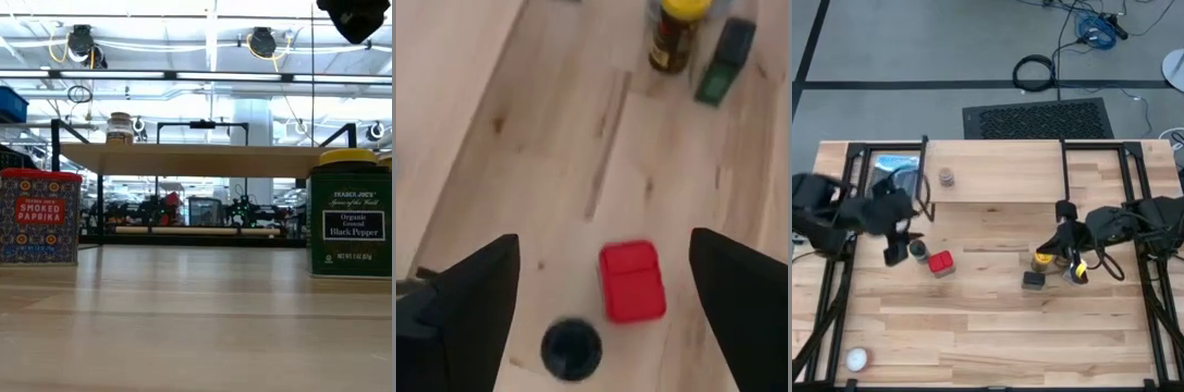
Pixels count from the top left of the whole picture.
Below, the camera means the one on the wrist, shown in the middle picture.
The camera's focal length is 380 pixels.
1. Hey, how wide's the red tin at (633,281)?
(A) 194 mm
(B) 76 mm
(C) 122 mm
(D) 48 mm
D
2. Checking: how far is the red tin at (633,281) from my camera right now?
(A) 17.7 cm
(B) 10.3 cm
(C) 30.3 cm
C
